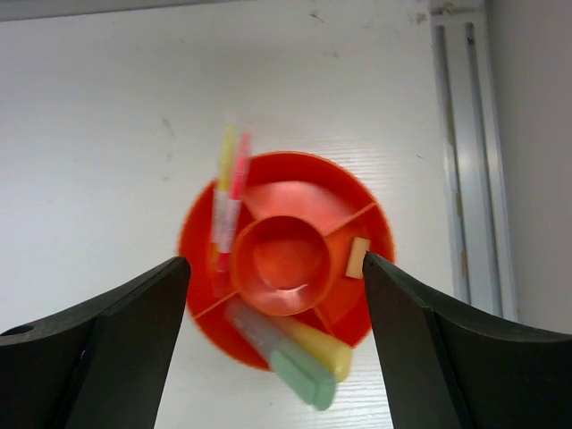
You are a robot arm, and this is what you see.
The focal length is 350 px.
Find the left/right offset of the metal rail at (469, 153) relative to the tips of the gripper. A rough figure will do.
Answer: Right 18 cm
If you want to line up with the yellow marker at (323, 346), is it a left or a right move?
Answer: Right
In the approach direction, what's the distance between the fingertips and the metal rail at (469, 153)? A rough figure will do.
Answer: 19 cm
Test item: indicate whether the pale green marker at (300, 368) is located left or right of the gripper.
Answer: Right
